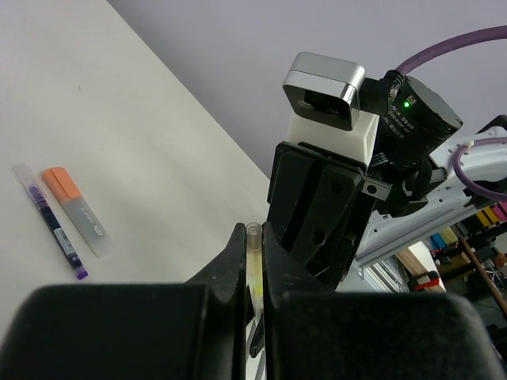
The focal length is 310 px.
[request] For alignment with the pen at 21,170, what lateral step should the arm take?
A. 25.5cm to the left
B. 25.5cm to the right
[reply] A
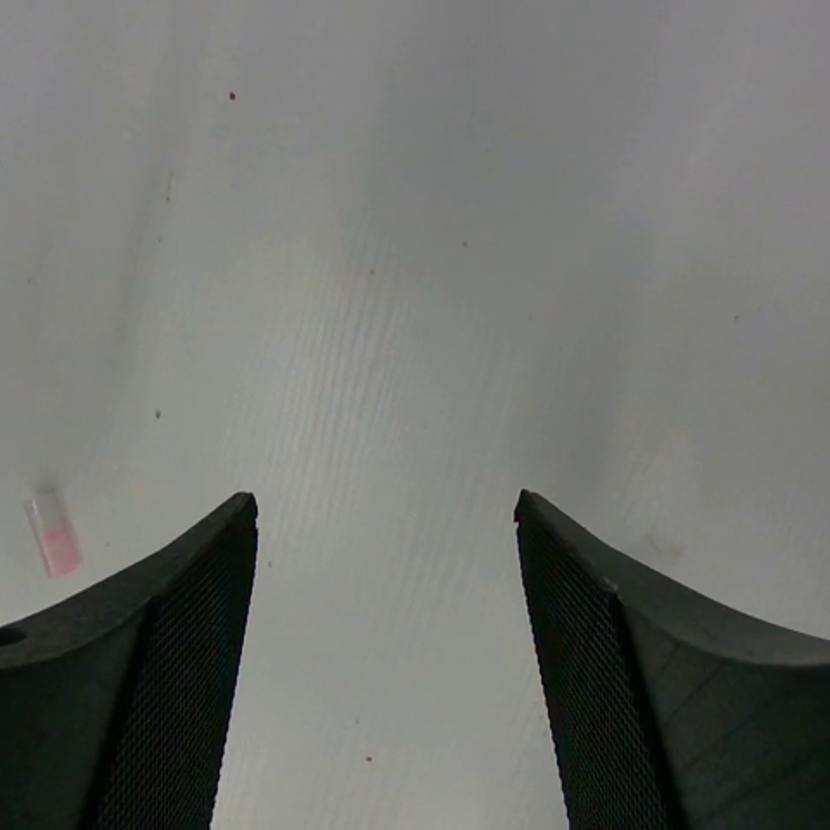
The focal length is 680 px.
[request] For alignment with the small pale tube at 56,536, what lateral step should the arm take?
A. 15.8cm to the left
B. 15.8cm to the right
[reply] A
